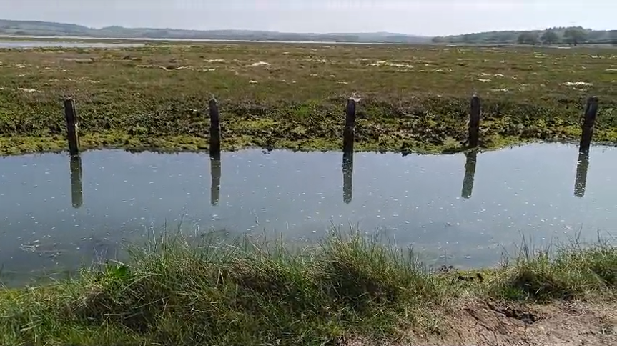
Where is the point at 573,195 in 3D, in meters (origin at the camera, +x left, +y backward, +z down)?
(-6.90, -13.27, 0.59)

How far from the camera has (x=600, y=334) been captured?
5.17m

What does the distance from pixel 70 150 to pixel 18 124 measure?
4.00 m

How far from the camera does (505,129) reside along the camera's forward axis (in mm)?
20406

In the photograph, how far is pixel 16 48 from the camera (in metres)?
64.1

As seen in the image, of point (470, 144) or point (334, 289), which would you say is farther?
point (470, 144)

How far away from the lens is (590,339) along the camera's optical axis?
5.10m

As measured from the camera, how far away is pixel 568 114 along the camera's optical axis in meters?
23.1

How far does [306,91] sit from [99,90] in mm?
10526

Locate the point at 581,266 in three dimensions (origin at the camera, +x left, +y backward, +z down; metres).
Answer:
(-3.47, -6.48, 1.19)

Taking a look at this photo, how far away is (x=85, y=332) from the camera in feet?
15.8

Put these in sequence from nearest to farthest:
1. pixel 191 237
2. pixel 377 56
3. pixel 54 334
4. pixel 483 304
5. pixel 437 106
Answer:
pixel 54 334
pixel 483 304
pixel 191 237
pixel 437 106
pixel 377 56

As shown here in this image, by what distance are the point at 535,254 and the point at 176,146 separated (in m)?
12.3

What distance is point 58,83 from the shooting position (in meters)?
27.6

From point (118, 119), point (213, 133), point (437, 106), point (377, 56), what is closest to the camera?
point (213, 133)

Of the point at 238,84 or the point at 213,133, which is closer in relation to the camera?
the point at 213,133

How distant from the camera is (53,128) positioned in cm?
1798

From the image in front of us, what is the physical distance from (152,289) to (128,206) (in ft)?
21.8

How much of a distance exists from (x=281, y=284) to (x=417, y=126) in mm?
15825

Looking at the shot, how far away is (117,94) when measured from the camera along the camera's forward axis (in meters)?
24.3

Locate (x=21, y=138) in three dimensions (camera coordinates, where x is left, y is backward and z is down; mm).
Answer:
(9521, -16891, -1149)

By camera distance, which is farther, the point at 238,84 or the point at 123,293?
the point at 238,84

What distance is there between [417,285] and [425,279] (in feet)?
0.66
